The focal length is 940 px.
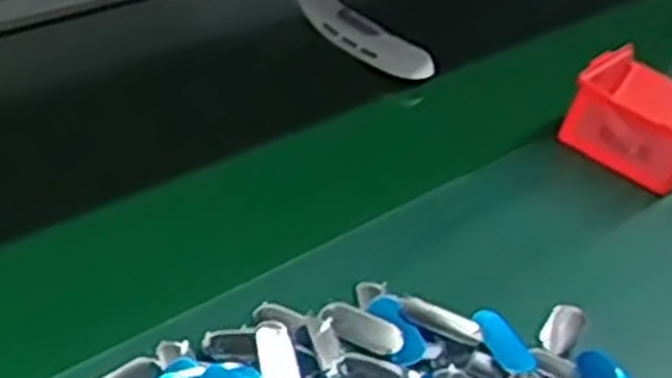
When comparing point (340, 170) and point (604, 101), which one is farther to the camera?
point (340, 170)

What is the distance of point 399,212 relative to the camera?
0.743 meters

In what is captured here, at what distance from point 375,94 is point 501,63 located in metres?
0.147

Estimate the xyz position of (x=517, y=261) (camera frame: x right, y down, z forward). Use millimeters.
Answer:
(139, 57, 759)

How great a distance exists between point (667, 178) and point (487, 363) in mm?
298

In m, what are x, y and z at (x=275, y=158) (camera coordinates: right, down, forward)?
(-0.060, -0.029, 0.937)

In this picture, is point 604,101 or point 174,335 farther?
point 604,101

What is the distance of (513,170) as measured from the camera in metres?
0.804

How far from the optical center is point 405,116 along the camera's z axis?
0.928m

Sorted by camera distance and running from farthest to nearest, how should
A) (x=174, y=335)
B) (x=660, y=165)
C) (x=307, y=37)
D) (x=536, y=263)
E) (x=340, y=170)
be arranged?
1. (x=307, y=37)
2. (x=340, y=170)
3. (x=660, y=165)
4. (x=536, y=263)
5. (x=174, y=335)

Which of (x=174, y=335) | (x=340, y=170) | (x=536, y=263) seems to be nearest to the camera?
(x=174, y=335)

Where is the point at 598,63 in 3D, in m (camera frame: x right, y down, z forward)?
(0.227, -0.108, 0.884)

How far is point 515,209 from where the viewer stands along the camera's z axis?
77.7 cm

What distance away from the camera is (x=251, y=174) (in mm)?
944

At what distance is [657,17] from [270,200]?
1.592 ft

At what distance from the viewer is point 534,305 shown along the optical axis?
74.8cm

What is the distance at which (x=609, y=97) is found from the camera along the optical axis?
0.850 metres

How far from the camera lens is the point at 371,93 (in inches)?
39.82

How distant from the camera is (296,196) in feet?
3.143

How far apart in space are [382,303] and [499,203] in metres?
0.165

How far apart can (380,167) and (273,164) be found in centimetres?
10.5

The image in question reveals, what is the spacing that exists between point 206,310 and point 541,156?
13.77 inches

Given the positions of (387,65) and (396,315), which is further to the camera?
(387,65)
